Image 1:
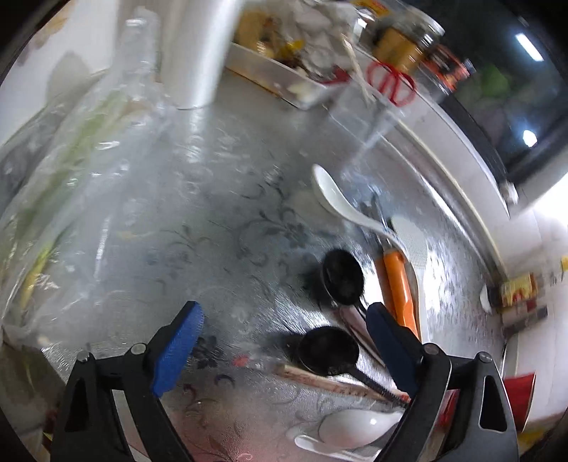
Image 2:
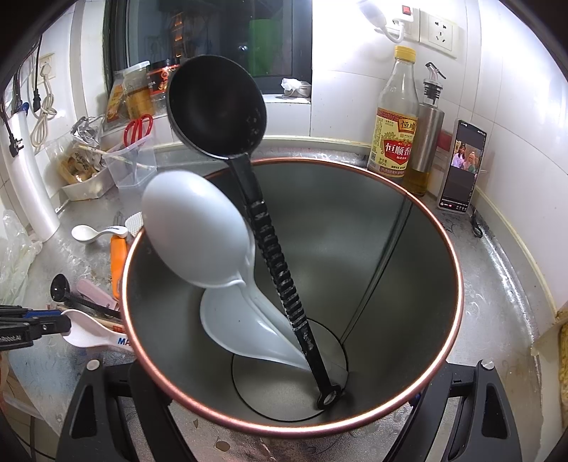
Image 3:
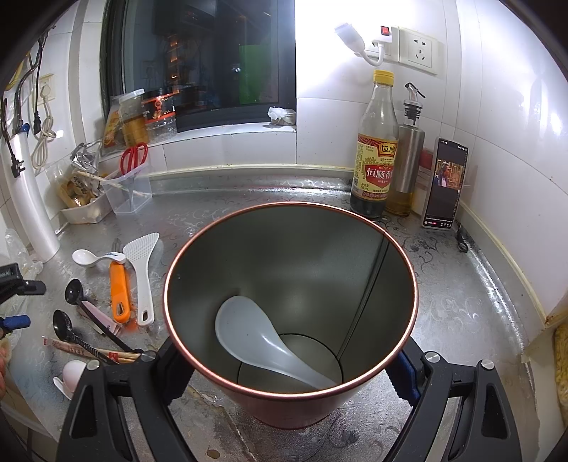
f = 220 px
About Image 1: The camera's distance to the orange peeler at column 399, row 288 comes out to 20.3 cm.
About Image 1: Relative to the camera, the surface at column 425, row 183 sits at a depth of 35.5 cm.
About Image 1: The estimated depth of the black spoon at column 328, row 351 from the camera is 14.4 cm.
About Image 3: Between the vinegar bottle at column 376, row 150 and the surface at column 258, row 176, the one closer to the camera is the vinegar bottle at column 376, row 150.
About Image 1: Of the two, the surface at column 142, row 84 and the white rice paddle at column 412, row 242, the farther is the white rice paddle at column 412, row 242.
